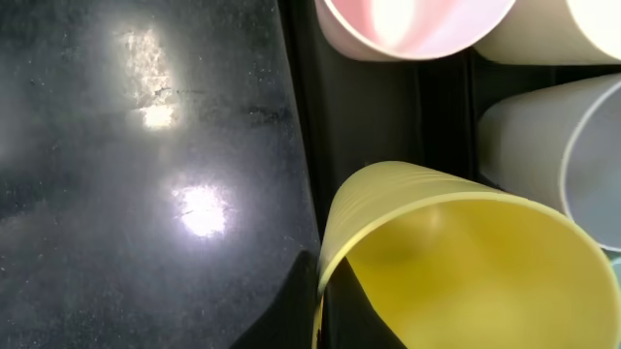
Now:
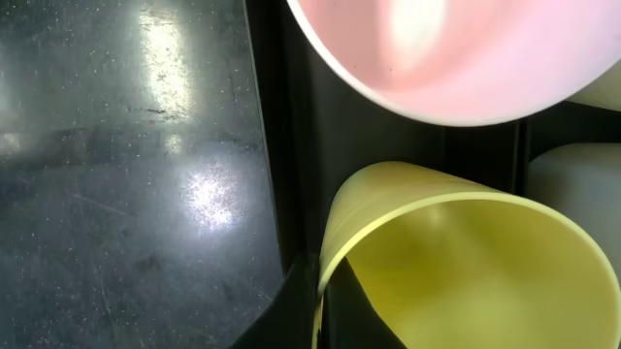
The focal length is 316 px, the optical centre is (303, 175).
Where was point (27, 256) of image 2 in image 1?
[96, 217]
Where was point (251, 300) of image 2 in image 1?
[277, 241]
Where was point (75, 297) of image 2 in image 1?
[134, 249]
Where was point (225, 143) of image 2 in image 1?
[251, 115]
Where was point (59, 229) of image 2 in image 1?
[122, 192]
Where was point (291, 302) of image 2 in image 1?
on the gripper
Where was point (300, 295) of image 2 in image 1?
on the gripper
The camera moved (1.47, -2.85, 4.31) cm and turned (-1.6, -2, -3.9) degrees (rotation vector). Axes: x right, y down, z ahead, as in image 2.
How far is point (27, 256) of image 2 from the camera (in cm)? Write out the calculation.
In image 1: (96, 217)
Lens distortion: small
With the camera's turn undone = (96, 217) rotated by (1.6, 2, 3.9) degrees = (110, 194)
Parallax in x = 110 - 27 = 83 px
Pixels from centre = 110 - 303 = -193 px
Depth = (focal length * move right - pixels from centre * move ahead) / parallax = (316 * 1.47 - (-193) * 4.31) / 83 = (464.52 - (-831.83)) / 83 = 1296.35 / 83 = 15.6 cm
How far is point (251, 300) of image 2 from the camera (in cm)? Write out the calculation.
In image 1: (277, 241)
Lens distortion: small
With the camera's turn undone = (277, 241) rotated by (1.6, 2, 3.9) degrees = (284, 230)
Parallax in y = 230 - 300 = -70 px
Pixels from centre = 230 - 175 = 55 px
Depth = (focal length * move down - pixels from centre * move ahead) / parallax = (316 * (-2.85) - 55 * 4.31) / (-70) = (-900.6 - 237.05) / (-70) = -1137.65 / (-70) = 16.3 cm
